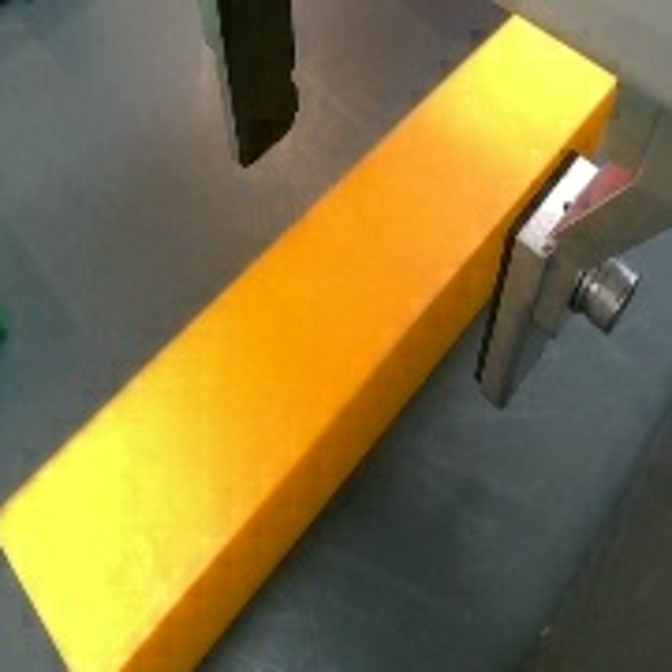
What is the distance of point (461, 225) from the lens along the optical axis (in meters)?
0.153

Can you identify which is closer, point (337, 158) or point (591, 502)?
point (591, 502)

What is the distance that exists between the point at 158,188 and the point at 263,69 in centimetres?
7.3

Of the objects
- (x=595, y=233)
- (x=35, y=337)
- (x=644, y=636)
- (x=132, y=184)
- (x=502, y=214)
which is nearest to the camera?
(x=595, y=233)

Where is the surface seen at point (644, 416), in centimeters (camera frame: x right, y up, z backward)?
(9.2, -1.8, -17.2)

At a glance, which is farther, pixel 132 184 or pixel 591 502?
pixel 132 184

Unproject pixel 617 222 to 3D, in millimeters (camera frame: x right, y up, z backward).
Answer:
(46, 14, -95)

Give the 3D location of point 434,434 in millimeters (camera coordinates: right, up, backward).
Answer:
(29, -22, -168)

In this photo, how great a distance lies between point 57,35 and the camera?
23.8cm

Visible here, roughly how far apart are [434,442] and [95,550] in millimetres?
93

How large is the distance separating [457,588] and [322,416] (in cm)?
5.4

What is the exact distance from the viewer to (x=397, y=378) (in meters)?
0.149

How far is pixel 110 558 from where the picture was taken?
0.114 m

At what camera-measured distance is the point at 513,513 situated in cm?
15.9

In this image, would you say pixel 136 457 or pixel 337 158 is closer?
pixel 136 457

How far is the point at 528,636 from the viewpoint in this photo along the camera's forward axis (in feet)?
0.477

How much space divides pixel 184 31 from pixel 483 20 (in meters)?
0.126

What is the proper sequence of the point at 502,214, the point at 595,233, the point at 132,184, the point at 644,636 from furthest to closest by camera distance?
the point at 132,184
the point at 502,214
the point at 644,636
the point at 595,233

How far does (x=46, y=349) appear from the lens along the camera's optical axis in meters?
0.176

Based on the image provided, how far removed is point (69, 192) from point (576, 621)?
18.6 centimetres

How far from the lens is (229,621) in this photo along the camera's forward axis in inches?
5.53

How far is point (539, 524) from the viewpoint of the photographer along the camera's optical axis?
0.157 m

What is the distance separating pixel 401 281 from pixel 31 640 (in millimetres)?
113
